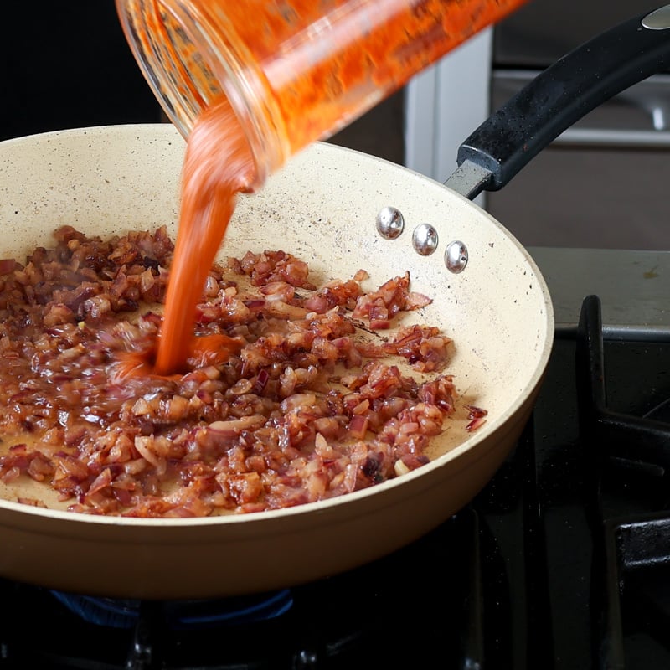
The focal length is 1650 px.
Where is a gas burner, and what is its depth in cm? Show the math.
Pixel: (179, 610)
Endpoints: (59, 600), (292, 605)
Span in the image = √((292 − 59)² + (605 − 600)²) = 233 px
True span ≈ 8.7 cm
Depth = focal length × true span / span in the image = 1650 × 8.7 / 233 = 61.6 cm
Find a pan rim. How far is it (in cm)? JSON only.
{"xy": [142, 522], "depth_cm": 55.7}
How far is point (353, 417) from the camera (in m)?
0.72
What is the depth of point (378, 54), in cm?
60.1
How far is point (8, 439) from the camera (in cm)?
72.0
